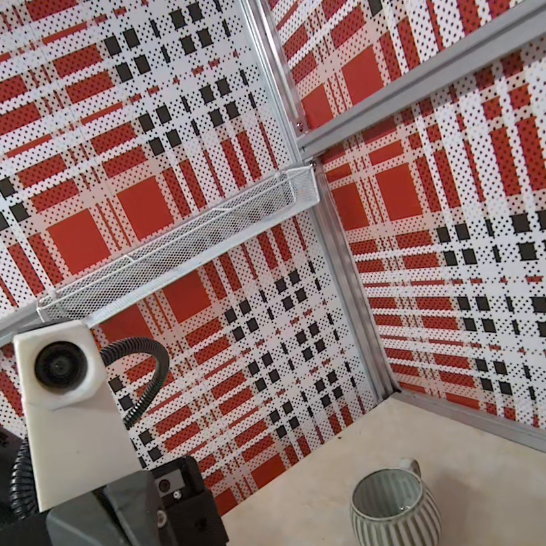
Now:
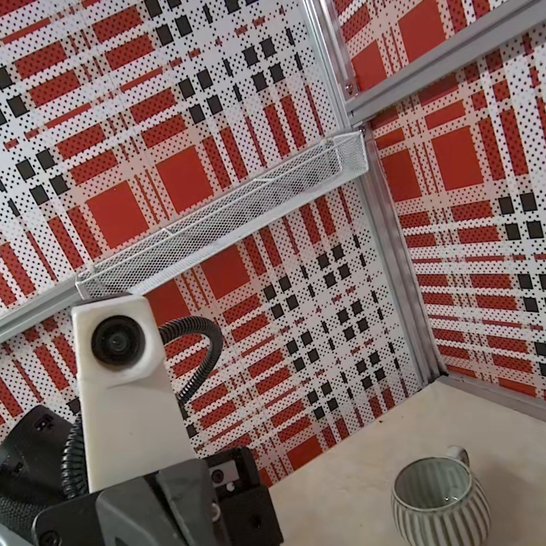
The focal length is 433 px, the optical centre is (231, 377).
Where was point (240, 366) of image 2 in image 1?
[203, 388]
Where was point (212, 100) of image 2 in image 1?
[170, 134]
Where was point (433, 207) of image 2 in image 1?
[380, 235]
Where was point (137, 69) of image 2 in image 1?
[97, 103]
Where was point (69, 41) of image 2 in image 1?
[29, 75]
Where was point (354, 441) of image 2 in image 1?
[315, 458]
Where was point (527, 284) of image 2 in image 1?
[465, 305]
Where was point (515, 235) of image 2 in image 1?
[453, 262]
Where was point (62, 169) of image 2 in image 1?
[22, 197]
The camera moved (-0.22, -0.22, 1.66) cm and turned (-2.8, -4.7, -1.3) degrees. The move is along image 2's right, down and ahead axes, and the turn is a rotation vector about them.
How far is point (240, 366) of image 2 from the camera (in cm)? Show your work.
In image 1: (203, 388)
Lens distortion: small
Corrected for the turn = (203, 388) rotated by (2.8, 4.7, 1.3) degrees = (239, 367)
Parallax in x = 239 - 240 = -1 px, too small to triangulate
Depth by eye ≈ 76.1 cm
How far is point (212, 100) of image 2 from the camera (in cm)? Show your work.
In image 1: (170, 134)
Lens distortion: small, but non-square pixels can throw off triangulation
Depth by eye ≈ 65.4 cm
